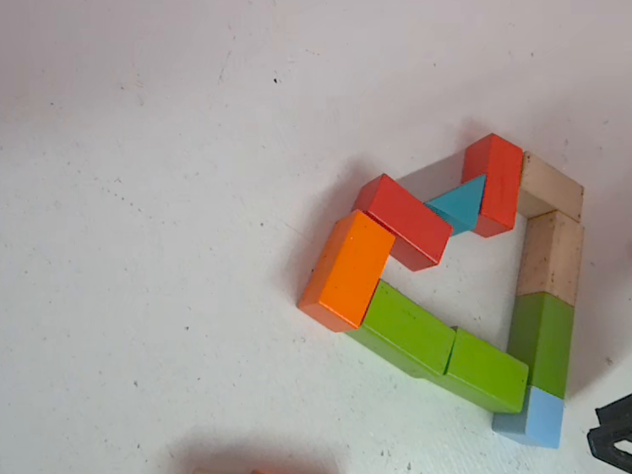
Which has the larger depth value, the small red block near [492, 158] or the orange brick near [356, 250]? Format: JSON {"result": "small red block"}
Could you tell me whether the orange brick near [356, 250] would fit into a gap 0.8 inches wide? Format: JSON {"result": false}
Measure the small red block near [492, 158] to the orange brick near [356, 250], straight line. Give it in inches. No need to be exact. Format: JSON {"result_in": 5}
